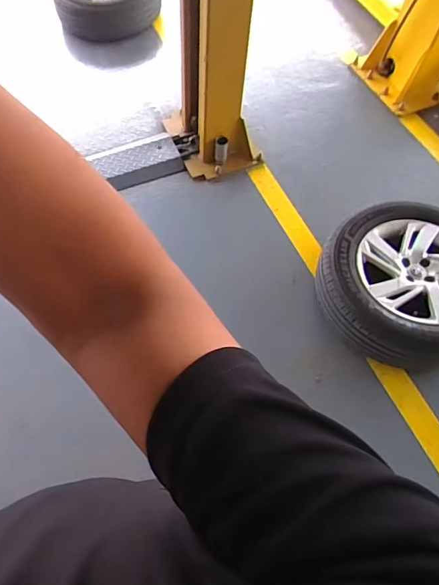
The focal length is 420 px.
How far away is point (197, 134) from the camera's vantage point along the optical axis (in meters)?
2.075

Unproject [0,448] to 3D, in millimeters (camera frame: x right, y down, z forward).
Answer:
(-761, 538, 1370)

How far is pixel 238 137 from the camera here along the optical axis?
1971 millimetres

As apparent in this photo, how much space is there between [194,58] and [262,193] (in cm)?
64.7

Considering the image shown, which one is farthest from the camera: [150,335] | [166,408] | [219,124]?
[219,124]

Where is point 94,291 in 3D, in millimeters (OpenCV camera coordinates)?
(-70, -1, 226)

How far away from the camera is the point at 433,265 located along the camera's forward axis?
62.39 inches

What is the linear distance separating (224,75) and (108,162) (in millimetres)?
677

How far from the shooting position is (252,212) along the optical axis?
1939 millimetres

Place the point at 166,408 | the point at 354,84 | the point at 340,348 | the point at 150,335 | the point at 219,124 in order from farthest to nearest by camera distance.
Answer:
the point at 354,84
the point at 219,124
the point at 340,348
the point at 150,335
the point at 166,408

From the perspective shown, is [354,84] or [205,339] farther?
[354,84]

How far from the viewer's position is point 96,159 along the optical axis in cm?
201.2

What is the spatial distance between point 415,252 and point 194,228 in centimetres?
91.0

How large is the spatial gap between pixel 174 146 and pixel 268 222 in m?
0.637

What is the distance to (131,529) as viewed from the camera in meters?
0.253

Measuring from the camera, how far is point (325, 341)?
1.600 meters

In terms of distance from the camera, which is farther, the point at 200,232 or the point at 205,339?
the point at 200,232

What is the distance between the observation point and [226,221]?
1949 mm

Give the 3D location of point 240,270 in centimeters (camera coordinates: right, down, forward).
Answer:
(8.8, -10.0, 188.0)

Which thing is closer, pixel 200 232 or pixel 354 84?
pixel 200 232

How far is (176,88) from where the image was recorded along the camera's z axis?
2.505m

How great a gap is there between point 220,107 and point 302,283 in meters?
0.831

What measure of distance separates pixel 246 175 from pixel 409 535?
198.4 cm
